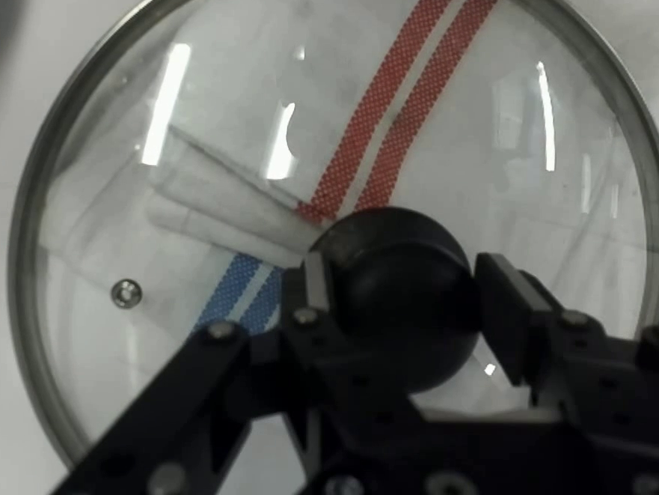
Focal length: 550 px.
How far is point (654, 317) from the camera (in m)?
0.21
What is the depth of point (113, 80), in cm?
19.4
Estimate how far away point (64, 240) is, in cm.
19.8
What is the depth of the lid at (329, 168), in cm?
19.4
